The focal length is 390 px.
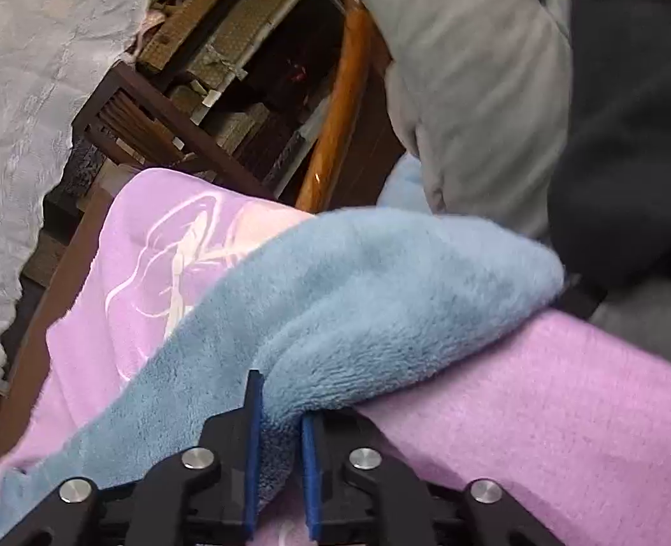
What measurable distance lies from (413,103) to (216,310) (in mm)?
183

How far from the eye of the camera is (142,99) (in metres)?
0.64

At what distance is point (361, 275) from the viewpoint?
5.03 inches

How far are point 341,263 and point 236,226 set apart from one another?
0.10 metres

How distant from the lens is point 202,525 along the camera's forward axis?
6.1 centimetres

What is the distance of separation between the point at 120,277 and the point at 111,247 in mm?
62

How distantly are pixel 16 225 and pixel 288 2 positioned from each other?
108.2 centimetres

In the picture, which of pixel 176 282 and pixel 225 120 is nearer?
pixel 176 282

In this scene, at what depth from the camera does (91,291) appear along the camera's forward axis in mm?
313

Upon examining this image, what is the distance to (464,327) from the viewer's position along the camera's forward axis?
103 millimetres

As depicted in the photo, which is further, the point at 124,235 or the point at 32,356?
the point at 32,356

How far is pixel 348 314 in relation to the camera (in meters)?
0.12

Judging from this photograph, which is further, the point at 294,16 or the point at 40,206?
the point at 294,16

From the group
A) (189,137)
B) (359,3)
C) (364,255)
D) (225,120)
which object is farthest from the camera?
(225,120)

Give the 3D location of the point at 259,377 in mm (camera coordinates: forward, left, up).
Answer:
(116, 23, -32)

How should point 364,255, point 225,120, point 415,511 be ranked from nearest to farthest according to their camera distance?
point 415,511
point 364,255
point 225,120

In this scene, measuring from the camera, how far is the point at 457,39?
19.9cm

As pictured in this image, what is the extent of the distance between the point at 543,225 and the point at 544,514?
0.672 feet

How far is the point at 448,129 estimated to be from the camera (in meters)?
0.23

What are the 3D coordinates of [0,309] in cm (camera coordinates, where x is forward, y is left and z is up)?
(82.7, 96.2, -10.2)

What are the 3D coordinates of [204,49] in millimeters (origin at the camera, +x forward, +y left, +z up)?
(953, 353, 651)

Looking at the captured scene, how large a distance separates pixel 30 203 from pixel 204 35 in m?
0.70

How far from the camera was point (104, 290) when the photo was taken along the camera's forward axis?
0.910ft
